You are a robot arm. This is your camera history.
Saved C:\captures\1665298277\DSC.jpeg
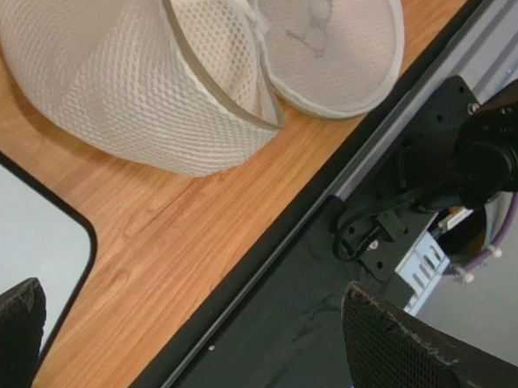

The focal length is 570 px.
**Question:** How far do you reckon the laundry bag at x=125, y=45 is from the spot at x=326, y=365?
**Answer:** 11.5in

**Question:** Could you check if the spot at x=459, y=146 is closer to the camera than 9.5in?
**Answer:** no

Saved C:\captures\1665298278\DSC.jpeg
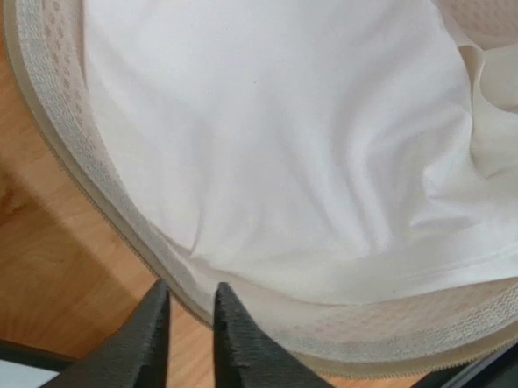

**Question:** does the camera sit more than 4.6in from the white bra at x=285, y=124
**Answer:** yes

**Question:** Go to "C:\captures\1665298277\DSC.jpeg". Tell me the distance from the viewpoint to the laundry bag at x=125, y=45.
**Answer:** 11.7in

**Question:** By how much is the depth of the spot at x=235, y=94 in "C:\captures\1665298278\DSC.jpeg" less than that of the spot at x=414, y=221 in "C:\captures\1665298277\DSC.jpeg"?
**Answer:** 10.7in

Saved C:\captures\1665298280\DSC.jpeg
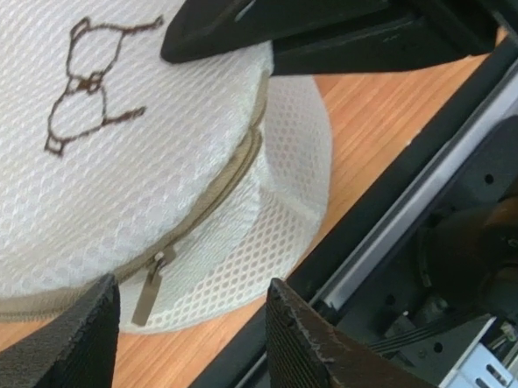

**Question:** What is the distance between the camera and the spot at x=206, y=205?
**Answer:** 5.9in

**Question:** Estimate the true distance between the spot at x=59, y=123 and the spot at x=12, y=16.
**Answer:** 2.3in

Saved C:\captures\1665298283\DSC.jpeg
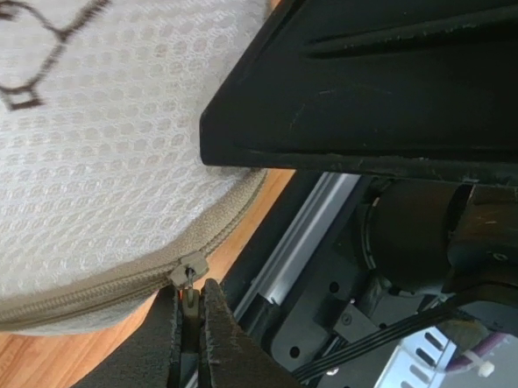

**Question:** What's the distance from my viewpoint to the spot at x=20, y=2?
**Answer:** 5.2in

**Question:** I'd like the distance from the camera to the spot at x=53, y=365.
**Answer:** 9.5in

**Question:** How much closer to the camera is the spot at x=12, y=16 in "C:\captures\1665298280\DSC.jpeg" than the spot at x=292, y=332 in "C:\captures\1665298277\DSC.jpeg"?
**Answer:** 9.2in

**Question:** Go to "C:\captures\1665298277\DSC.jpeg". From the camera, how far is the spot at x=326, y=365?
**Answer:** 17.8in

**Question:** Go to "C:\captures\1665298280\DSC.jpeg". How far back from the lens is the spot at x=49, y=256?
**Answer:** 6.0in

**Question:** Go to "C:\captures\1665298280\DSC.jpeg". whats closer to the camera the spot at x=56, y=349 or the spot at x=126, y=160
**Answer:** the spot at x=56, y=349

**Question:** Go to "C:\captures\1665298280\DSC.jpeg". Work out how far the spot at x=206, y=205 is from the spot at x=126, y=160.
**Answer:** 1.2in

